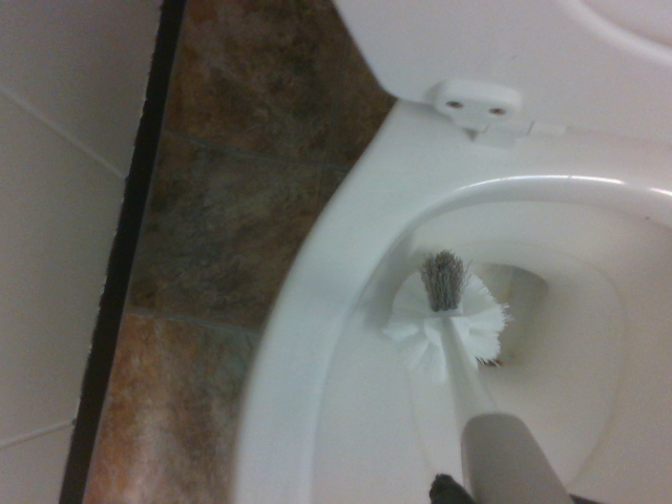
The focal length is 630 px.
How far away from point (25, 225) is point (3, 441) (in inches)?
6.10

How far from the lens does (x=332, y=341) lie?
1.052 ft

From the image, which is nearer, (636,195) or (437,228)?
(636,195)

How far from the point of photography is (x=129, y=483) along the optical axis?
651 mm

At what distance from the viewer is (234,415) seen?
66.2 cm

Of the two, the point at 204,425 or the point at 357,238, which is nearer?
the point at 357,238

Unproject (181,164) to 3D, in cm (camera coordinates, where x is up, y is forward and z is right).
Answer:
(8.6, 68.2, -16.8)

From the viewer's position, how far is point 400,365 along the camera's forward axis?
47.8cm

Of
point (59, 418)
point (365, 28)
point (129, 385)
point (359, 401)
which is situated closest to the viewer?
point (365, 28)

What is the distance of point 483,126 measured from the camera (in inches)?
12.11

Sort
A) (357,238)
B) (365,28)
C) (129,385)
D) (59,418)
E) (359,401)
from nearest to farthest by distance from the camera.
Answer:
(365,28), (357,238), (359,401), (59,418), (129,385)

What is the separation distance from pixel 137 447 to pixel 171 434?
0.119 ft

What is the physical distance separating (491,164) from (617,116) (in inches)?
2.67

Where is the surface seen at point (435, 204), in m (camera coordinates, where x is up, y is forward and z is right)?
(0.021, 0.332, 0.051)

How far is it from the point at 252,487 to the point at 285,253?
15.26 inches

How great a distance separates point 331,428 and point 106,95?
32.6 cm

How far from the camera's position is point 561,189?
0.349 m

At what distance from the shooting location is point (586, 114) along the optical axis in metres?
0.286

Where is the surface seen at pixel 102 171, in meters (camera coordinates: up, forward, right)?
(0.061, 0.534, -0.196)

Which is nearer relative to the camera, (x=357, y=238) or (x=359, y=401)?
(x=357, y=238)

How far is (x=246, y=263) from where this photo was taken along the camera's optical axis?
2.234 ft

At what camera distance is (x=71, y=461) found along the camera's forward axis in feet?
1.921

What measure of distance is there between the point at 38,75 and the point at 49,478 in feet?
1.101
